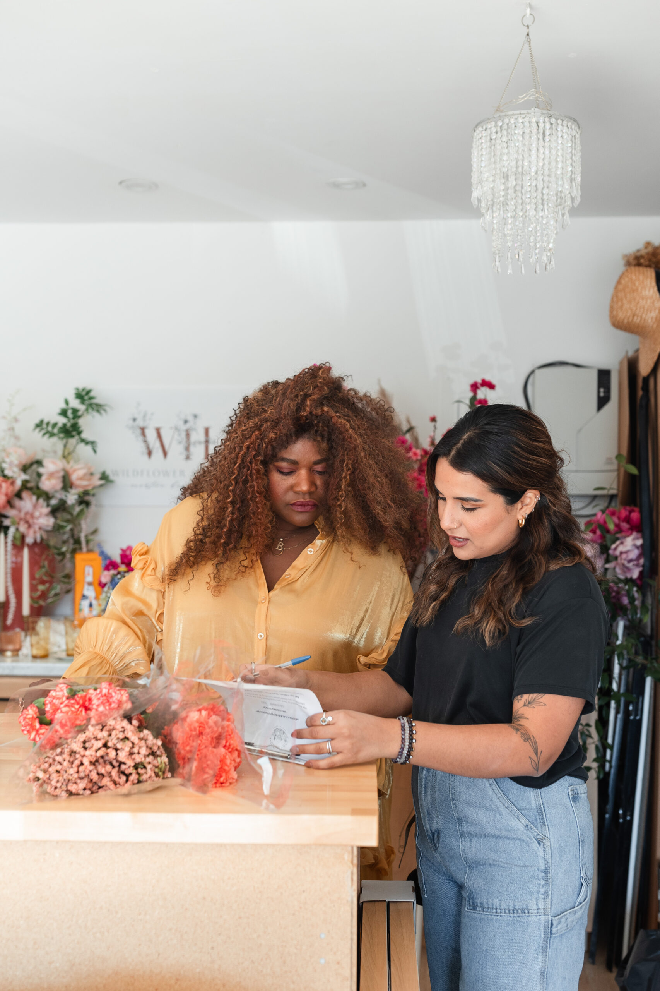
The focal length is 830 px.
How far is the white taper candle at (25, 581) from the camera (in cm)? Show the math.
Opposite edges: (26, 543), (26, 618)
Physical size ≈ 29.9 cm
Size in pixels = 618 − 543 = 75 px
Depth = focal length × physical size / size in pixels = 830 × 29.9 / 75 = 330.9 cm
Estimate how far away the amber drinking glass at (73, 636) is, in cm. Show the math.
Opposite edges: (71, 617), (73, 656)
Physical size ≈ 15.3 cm
Size in pixels = √((73 − 71)² + (656 − 617)²) = 39 px
Depth = focal length × physical size / size in pixels = 830 × 15.3 / 39 = 325.6 cm
